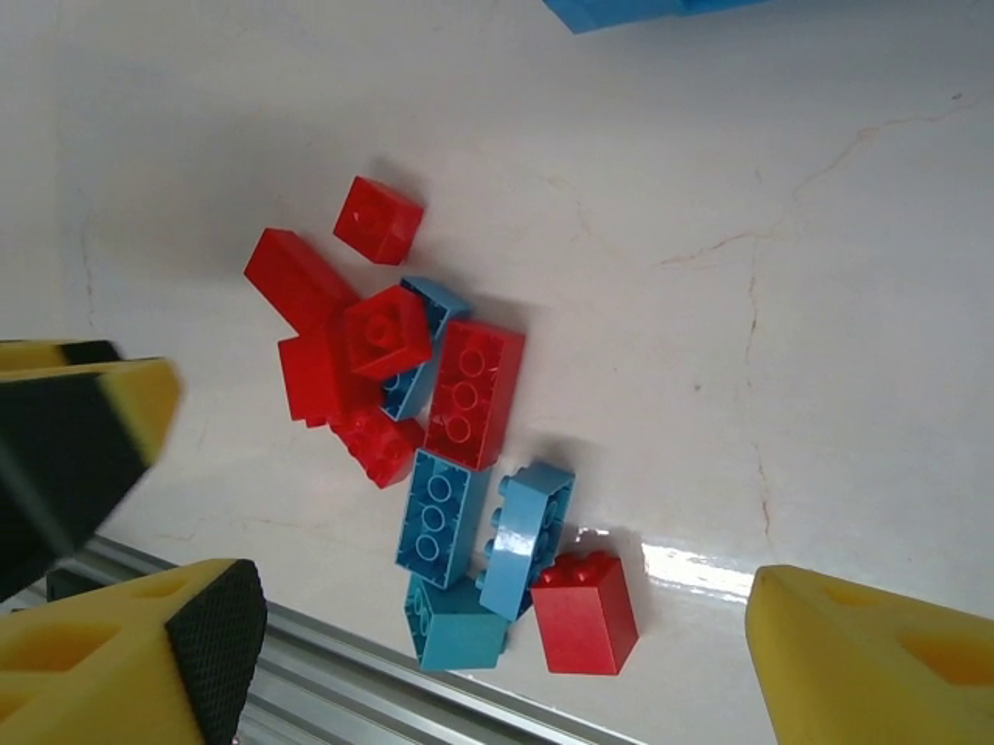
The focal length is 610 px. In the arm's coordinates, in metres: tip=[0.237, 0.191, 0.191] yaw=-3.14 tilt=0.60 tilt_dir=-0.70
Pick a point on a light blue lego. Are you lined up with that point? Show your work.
Light blue lego: pixel (457, 635)
Where the gripper would land if lowered vertically: (702, 420)
Error right in the picture ≈ -0.102 m
Error up in the picture ≈ -0.107 m
Picture right, in the arm's axes = (cos(yaw), sin(yaw)) = (cos(-3.14), sin(-3.14)) = (-1.000, -0.002)
Picture up, in the arm's axes = (-sin(yaw), cos(yaw)) = (0.002, -1.000)
Move = error right × picture right + error up × picture up = -0.102 × (-1.000, -0.002) + (-0.107) × (0.002, -1.000) = (0.102, 0.107) m
Target = tip + move = (0.237, 0.191) + (0.102, 0.107) = (0.339, 0.298) m
Distance to move = √(0.102² + 0.107²) = 0.148 m
Lined up (within 0.02 m)? 0.148 ≥ 0.02, so no
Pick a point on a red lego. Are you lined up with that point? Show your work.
Red lego: pixel (587, 629)
Where the gripper would land if lowered vertically: (702, 420)
Error right in the picture ≈ -0.038 m
Error up in the picture ≈ -0.086 m
Picture right, in the arm's axes = (cos(yaw), sin(yaw)) = (cos(-3.14), sin(-3.14)) = (-1.000, -0.002)
Picture up, in the arm's axes = (-sin(yaw), cos(yaw)) = (0.002, -1.000)
Move = error right × picture right + error up × picture up = -0.038 × (-1.000, -0.002) + (-0.086) × (0.002, -1.000) = (0.038, 0.086) m
Target = tip + move = (0.237, 0.191) + (0.038, 0.086) = (0.275, 0.277) m
Distance to move = √(0.038² + 0.086²) = 0.094 m
Lined up (within 0.02 m)? 0.094 ≥ 0.02, so no
